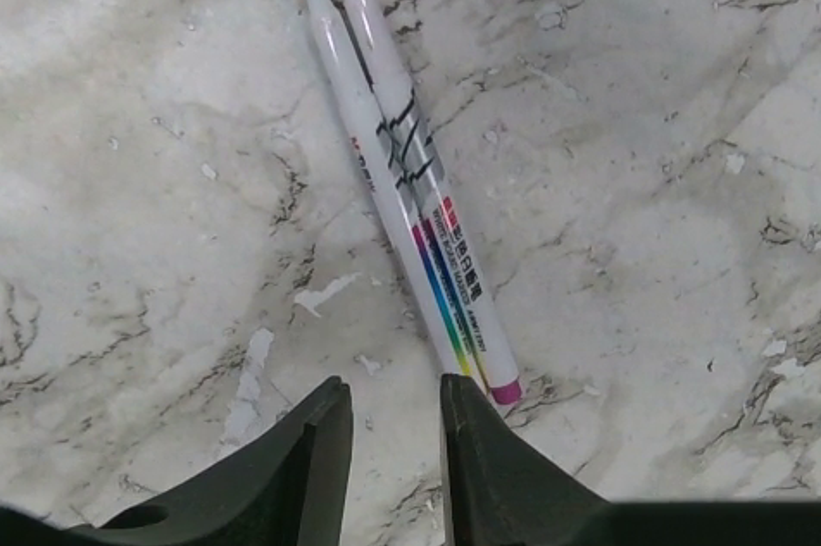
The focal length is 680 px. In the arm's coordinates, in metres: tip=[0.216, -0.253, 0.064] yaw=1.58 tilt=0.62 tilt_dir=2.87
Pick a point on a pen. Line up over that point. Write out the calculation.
Pen: pixel (423, 167)
Where the gripper would land: (367, 322)
Gap right in the image ≈ 0.014 m
Gap up in the image ≈ 0.045 m
Image right, in the arm's axes = (cos(yaw), sin(yaw)) = (cos(1.58), sin(1.58)) = (-0.009, 1.000)
Image up, in the arm's axes = (-sin(yaw), cos(yaw)) = (-1.000, -0.009)
Move = gap right * image right + gap up * image up = 0.014 * (-0.009, 1.000) + 0.045 * (-1.000, -0.009) = (-0.045, 0.014) m
Goal = tip + move = (0.216, -0.253) + (-0.045, 0.014) = (0.171, -0.239) m
Length of the move = sqrt((-0.045)^2 + 0.014^2) = 0.047 m
Lined up to begin with (within 0.02 m)? 0.047 >= 0.02, so no
